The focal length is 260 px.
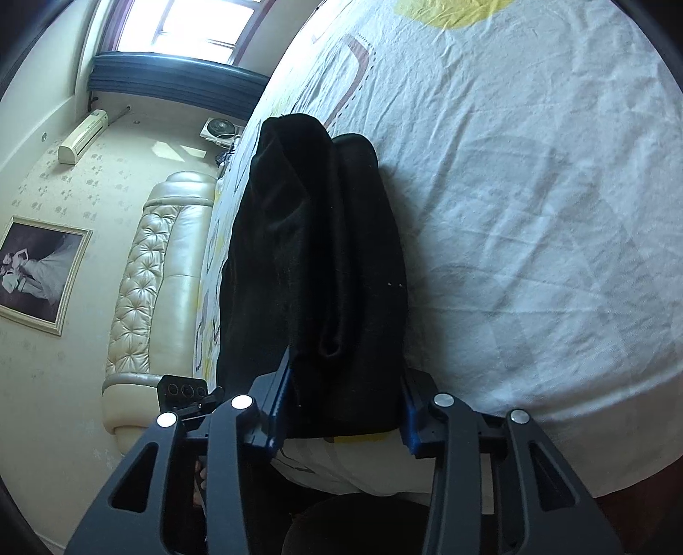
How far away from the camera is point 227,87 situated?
2015 mm

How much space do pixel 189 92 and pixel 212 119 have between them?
485 millimetres

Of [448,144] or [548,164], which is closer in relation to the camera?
[548,164]

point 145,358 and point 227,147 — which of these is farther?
point 227,147

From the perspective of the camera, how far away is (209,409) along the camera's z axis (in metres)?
0.23

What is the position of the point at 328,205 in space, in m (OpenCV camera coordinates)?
(-0.007, -0.036, 0.115)

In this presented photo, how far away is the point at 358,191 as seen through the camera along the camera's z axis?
0.377 feet

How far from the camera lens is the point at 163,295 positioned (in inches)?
47.50

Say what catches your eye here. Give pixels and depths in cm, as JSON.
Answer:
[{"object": "bed sheet", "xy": [534, 214], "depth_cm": 7.0}, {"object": "padded cream headboard", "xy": [150, 278], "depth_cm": 122.4}]

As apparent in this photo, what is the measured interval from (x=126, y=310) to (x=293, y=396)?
155.1 centimetres

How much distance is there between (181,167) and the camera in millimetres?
2026

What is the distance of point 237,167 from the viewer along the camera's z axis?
94.9 cm

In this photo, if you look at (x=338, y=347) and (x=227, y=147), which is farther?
(x=227, y=147)

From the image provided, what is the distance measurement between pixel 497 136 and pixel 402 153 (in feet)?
0.20

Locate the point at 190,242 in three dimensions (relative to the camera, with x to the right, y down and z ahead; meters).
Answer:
(-0.961, -0.267, 1.421)

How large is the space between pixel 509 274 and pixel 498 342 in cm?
2.3

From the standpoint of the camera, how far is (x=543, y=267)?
66mm

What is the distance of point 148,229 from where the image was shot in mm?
1363
